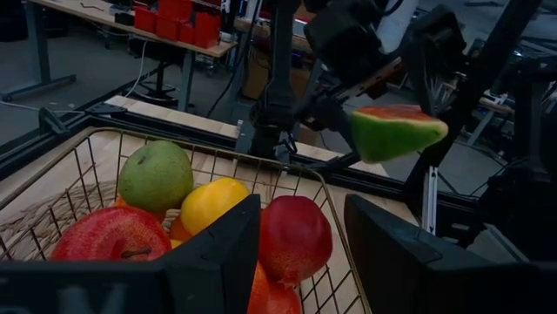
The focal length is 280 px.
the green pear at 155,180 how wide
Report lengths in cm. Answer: 7.2 centimetres
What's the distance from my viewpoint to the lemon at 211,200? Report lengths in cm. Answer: 27.6 centimetres
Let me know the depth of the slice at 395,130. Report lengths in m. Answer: 0.205 metres
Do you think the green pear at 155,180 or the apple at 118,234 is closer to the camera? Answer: The apple
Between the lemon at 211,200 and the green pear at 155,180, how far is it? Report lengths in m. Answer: 0.060 metres
